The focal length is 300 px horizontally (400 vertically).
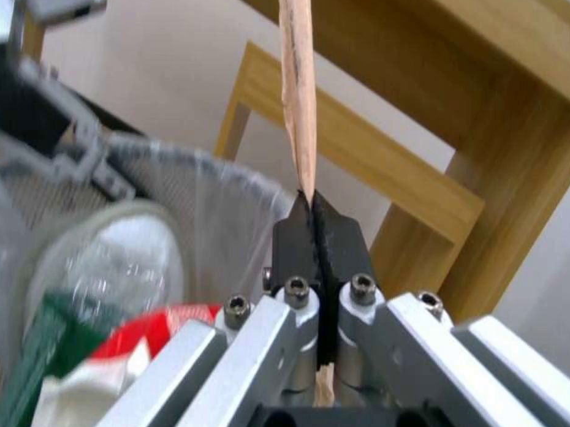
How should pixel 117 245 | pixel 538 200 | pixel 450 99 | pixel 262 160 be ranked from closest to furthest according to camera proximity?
pixel 117 245
pixel 538 200
pixel 450 99
pixel 262 160

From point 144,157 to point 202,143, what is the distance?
1017 mm

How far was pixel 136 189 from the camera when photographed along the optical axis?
0.215 metres

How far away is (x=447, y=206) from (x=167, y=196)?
1.957 ft

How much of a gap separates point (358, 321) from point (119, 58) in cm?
129.3

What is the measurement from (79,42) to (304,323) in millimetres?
1369

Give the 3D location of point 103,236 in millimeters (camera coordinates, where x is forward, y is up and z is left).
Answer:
(184, -10, 113)

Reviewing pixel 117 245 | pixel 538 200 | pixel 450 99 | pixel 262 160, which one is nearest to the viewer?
pixel 117 245

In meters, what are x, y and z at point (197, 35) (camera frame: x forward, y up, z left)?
(1.078, 0.488, 0.321)

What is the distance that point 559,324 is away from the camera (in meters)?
1.412

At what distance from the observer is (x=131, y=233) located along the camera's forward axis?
193mm

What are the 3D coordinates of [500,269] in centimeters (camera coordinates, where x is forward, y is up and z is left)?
(59.7, -8.5, -43.2)

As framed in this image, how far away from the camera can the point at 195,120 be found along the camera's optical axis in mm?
1164

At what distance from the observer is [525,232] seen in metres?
0.567

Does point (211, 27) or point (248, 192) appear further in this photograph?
point (211, 27)

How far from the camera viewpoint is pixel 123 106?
1.157m

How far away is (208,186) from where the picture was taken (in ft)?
0.715

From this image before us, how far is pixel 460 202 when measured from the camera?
0.626 m

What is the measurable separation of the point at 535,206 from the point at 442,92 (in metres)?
0.353

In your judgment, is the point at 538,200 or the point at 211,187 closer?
the point at 211,187

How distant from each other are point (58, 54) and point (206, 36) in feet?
1.871

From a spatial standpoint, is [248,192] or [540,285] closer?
[248,192]

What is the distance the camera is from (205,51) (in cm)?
109.2
